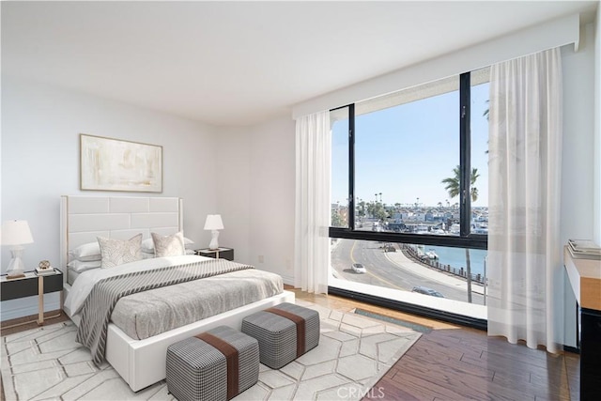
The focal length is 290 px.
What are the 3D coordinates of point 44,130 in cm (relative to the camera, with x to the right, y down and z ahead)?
(-306, -84, 349)

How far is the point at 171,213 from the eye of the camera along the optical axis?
176 inches

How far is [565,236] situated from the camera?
2484 mm

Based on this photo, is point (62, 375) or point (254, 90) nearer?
point (62, 375)

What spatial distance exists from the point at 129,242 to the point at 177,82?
2.01 m

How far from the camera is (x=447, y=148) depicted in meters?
3.19

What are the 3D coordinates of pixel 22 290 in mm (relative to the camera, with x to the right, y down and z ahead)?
(-2808, 909, 2951)

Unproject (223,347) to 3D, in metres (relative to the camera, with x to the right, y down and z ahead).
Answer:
(-0.51, 0.98, 1.96)

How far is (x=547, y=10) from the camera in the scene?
227cm

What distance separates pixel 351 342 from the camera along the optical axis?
270 centimetres

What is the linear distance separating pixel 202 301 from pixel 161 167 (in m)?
2.87

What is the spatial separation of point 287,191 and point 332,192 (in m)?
0.85

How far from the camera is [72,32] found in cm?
244

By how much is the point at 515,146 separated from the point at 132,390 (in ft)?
11.8

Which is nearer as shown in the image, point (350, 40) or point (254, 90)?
point (350, 40)

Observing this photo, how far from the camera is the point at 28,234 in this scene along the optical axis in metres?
3.04

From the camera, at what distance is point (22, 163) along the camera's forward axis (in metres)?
3.33

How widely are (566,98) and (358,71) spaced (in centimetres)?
189

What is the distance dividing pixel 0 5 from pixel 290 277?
13.9 ft

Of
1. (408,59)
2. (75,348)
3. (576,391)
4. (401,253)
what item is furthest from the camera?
(401,253)

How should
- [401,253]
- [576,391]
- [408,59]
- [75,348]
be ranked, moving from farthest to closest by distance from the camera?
[401,253] > [408,59] > [75,348] > [576,391]

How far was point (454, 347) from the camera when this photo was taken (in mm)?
2592

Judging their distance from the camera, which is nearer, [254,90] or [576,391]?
[576,391]
